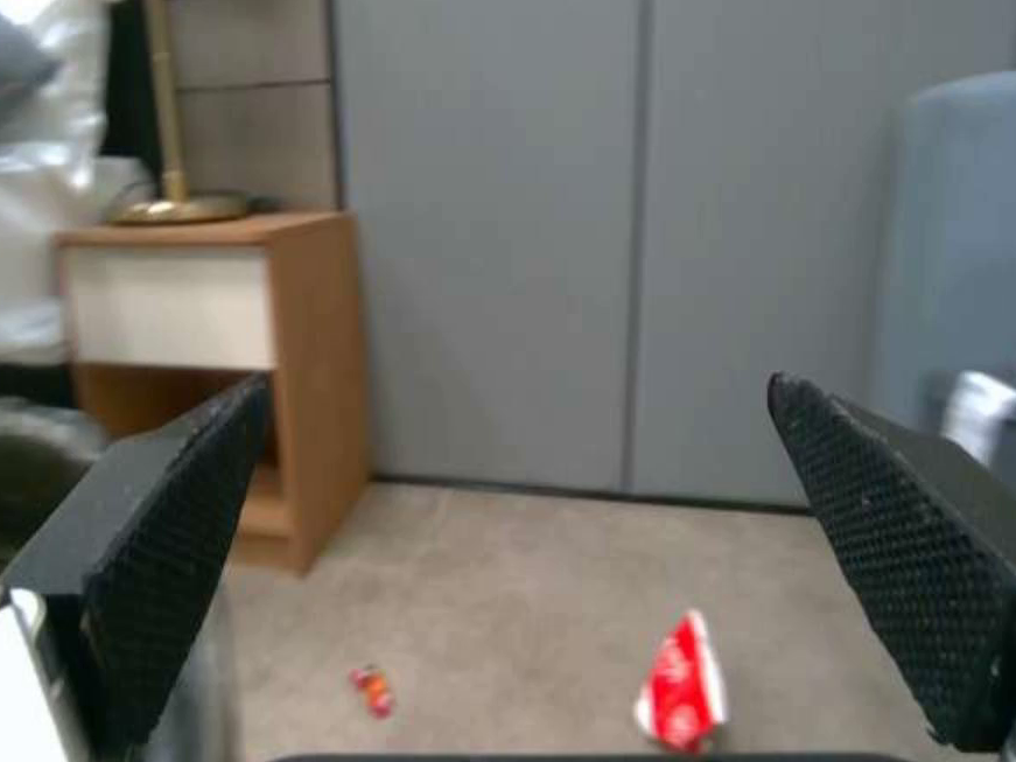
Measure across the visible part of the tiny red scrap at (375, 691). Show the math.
True size ≈ 7.2 cm
Edge pixels: (362, 668), (389, 715)
Size in pixels = √((389 - 362)² + (715 - 668)²) = 54 px
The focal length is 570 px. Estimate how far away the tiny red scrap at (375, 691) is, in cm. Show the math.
Distance = focal length · true size / size in pixels = 570 · 7.2 / 54 = 76.0 cm
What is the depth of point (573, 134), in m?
1.033
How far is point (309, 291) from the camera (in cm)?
98.0
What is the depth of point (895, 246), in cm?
89.2
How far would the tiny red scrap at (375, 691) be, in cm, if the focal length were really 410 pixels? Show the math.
Distance = focal length · true size / size in pixels = 410 · 7.2 / 54 = 54.7 cm
